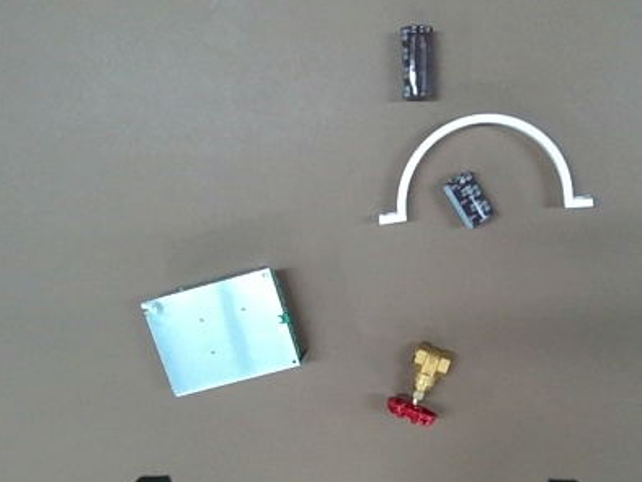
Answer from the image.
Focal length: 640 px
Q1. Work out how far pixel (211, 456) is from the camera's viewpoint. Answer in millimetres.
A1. 673 mm or so.

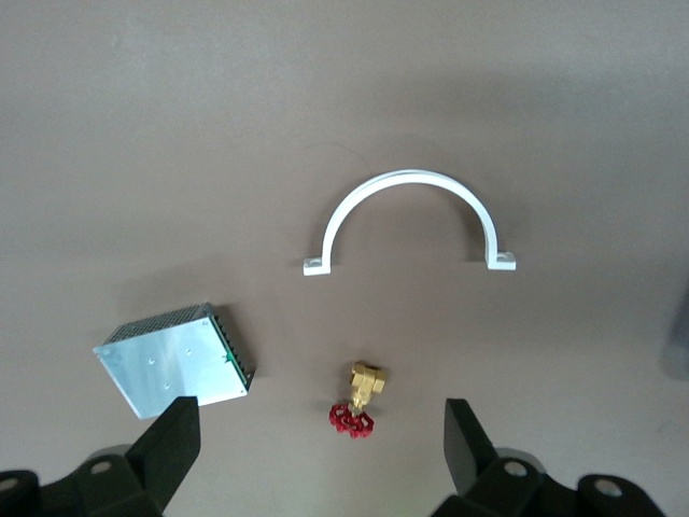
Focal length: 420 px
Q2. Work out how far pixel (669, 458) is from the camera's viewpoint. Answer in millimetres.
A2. 510 mm or so.

